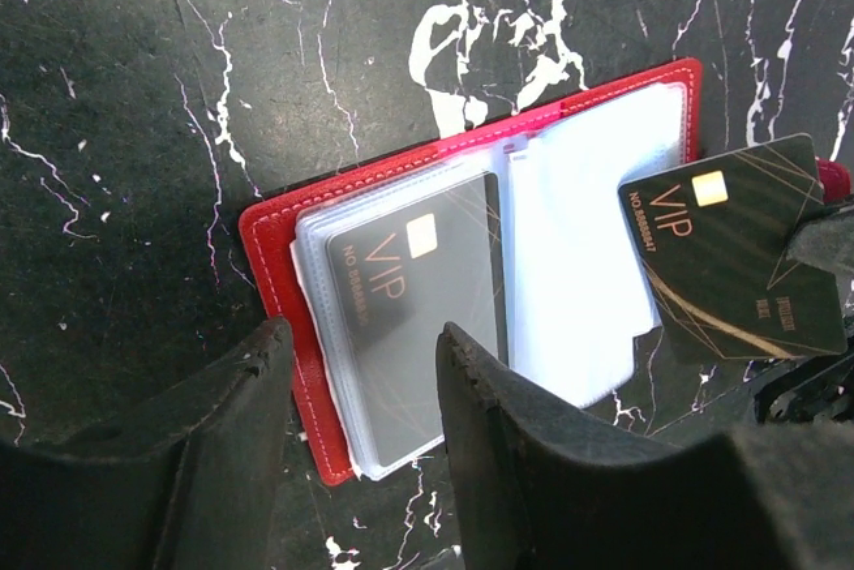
Tell me: right or left, which direction moves the gripper away from the dark VIP credit card seen at (747, 303)? Answer: Left.
Tell me: which way should the gripper move sideways to line up with the red card holder seen at (267, 225), left or right? Answer: Left.
